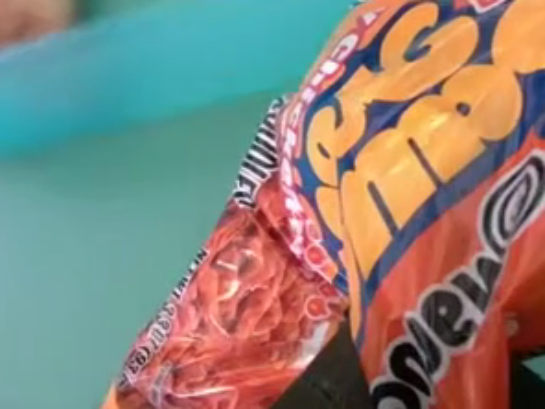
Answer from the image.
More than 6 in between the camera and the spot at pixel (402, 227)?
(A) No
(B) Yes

(A) No

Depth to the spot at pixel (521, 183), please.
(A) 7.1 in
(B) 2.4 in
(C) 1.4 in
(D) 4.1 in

(B) 2.4 in

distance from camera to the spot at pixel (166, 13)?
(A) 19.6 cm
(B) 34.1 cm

(A) 19.6 cm

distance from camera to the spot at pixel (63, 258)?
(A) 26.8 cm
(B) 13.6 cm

(A) 26.8 cm

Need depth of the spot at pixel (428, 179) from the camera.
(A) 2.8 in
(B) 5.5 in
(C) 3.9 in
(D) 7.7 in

(A) 2.8 in

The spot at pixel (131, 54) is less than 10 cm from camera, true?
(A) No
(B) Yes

(A) No

